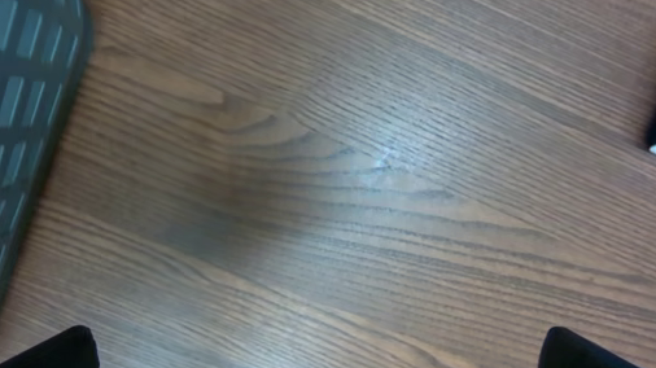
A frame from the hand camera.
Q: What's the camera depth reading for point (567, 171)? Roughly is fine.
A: 336 millimetres
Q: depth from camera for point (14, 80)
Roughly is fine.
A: 200 millimetres
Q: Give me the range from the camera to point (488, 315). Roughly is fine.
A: 343 millimetres
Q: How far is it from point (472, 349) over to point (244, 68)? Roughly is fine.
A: 287 millimetres
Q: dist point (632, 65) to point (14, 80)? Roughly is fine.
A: 408 millimetres
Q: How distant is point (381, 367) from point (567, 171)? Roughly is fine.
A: 214 millimetres
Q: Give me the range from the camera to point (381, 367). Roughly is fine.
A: 340 millimetres
